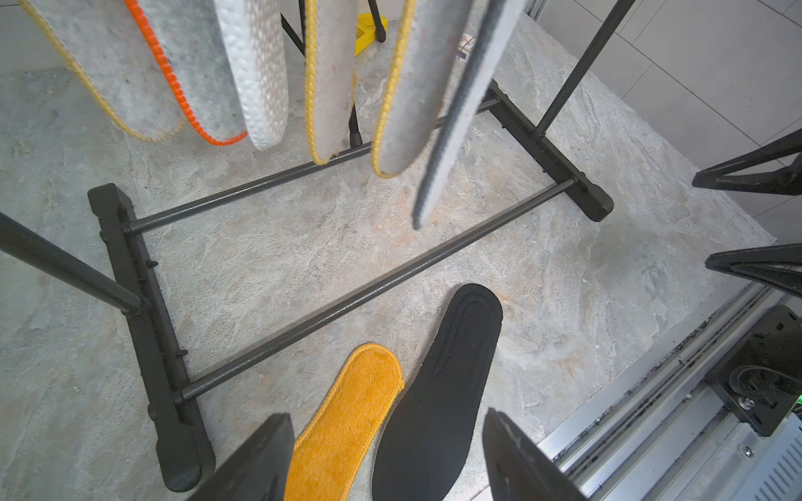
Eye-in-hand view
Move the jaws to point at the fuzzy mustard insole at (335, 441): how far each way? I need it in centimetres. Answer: Move 4.9 cm to the left and 16.2 cm down to align with the fuzzy mustard insole at (335, 441).
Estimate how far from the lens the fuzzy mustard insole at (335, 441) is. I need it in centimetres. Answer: Maybe 25.4 cm.
